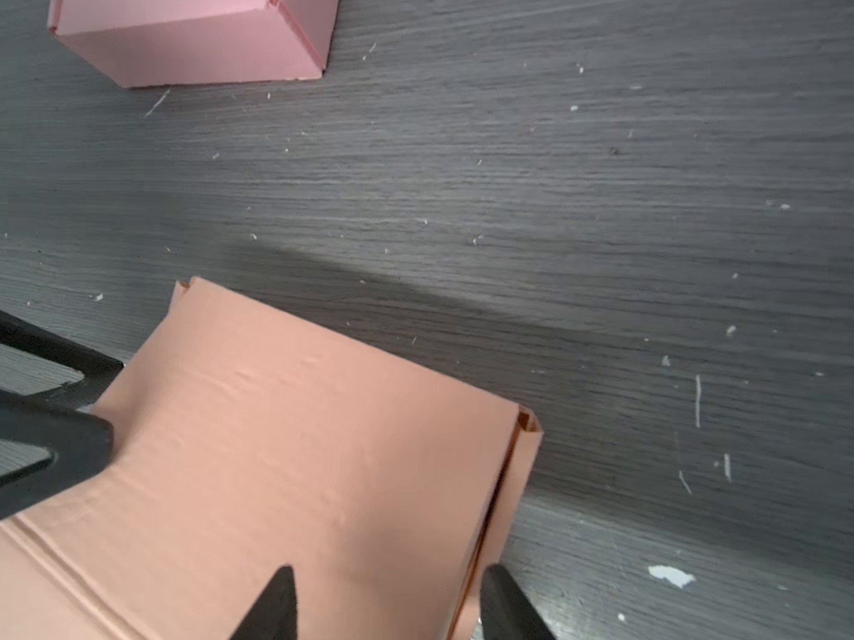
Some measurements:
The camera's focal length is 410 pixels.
(1) What move in the gripper's own frame would carry the fingertips to the pink box located at (155, 34)? Tell me briefly.
Solution: Estimate: 0.112 m to the left, 0.127 m up and 0.184 m forward.
(2) Homework: in the wrist camera image, how far above or below the gripper axis is the paper box located at (302, 451)? Tell me briefly.
Solution: 0.004 m up in the wrist view.
(3) Along the approach direction, how far is the paper box located at (302, 451) past the fingertips? Tell me briefly.
Solution: Around 0.040 m forward.
(4) On which side, left or right, of the fingers is the paper box located at (302, 451)? Tell me briefly.
Solution: Left, I think.
